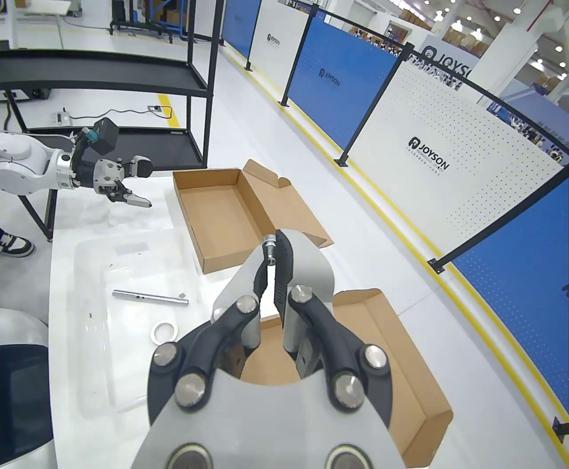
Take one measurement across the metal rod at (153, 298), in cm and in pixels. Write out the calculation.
Physical span ≈ 15.1 cm
Edge pixels: (112, 293), (188, 303)
Apparent span = √((188 − 112)² + (303 − 293)²) = 77 px
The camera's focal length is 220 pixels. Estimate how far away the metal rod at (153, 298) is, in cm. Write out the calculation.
Depth = focal length × physical span / apparent span = 220 × 15.1 / 77 = 43.1 cm
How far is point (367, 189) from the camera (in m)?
1.98
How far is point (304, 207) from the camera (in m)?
0.80
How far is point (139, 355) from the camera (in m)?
0.38
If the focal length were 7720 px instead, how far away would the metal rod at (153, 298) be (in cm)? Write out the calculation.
Depth = focal length × physical span / apparent span = 7720 × 15.1 / 77 = 1513.9 cm
